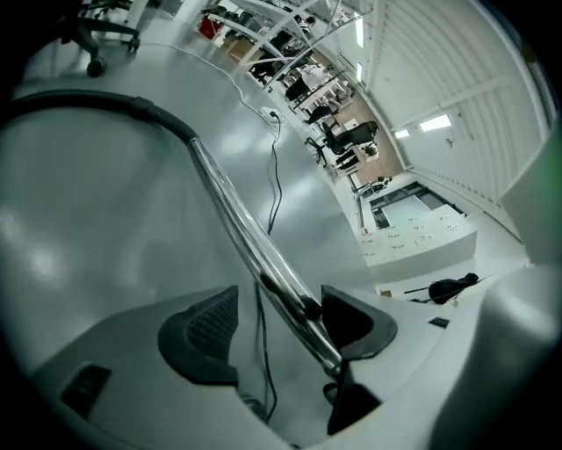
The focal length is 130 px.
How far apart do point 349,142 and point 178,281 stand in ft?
8.426

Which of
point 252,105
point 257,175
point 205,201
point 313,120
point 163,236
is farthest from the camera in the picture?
point 313,120

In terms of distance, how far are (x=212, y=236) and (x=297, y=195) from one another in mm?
408

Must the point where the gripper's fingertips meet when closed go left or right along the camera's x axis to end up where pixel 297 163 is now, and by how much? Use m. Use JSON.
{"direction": "right", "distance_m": 0.085}

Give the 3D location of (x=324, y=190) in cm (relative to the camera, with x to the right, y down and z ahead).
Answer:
(30.8, -22.5, 89.6)

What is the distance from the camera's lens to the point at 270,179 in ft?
1.545

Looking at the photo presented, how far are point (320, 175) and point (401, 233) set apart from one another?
193.7cm

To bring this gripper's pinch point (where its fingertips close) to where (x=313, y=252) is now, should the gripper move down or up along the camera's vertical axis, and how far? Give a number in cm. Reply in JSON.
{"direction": "down", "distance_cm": 6.8}

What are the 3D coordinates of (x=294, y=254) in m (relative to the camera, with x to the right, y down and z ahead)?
(0.045, 0.105, 0.423)

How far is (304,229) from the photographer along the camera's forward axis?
1.694 ft

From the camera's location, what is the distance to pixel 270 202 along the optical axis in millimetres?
426

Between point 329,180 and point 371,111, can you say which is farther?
point 371,111

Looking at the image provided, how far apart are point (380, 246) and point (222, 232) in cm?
240.3

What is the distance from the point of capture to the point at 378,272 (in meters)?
1.630

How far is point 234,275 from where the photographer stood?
0.856ft

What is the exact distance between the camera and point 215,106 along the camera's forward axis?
38.8 cm

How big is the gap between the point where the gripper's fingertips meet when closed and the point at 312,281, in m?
0.380

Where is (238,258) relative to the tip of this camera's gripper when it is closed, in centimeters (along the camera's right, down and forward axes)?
(-10.1, 2.8, 17.0)

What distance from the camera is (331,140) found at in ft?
6.305

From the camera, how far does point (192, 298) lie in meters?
0.188

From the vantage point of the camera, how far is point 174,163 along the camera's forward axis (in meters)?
0.235

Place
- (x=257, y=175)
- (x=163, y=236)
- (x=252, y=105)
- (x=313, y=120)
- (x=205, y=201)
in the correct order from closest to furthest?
(x=163, y=236) < (x=205, y=201) < (x=257, y=175) < (x=252, y=105) < (x=313, y=120)

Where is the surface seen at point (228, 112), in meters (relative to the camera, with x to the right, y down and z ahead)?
(-0.214, -0.456, 0.435)

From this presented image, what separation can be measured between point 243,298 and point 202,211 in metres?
0.204

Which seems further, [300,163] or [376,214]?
[376,214]

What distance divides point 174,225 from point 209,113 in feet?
1.366

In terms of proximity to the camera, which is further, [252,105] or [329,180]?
[329,180]
